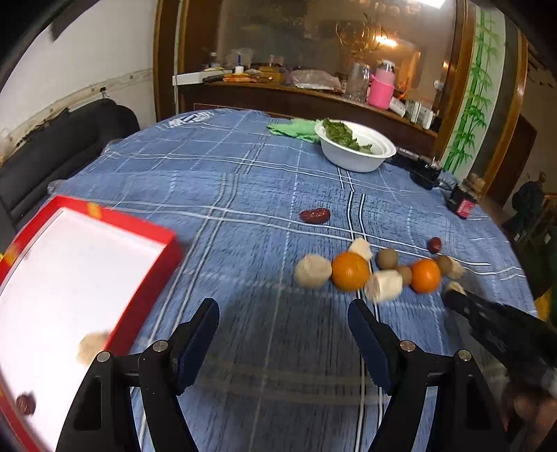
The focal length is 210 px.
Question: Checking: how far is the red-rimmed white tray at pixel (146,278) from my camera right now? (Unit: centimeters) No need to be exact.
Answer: 13 cm

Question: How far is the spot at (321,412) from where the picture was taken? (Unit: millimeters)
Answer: 106 mm

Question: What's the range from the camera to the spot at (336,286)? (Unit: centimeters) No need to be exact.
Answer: 17 cm

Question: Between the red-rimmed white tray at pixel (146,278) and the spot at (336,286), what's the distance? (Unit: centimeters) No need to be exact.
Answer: 15 cm

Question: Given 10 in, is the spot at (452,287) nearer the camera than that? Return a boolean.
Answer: true

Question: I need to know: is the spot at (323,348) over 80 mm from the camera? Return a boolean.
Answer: true

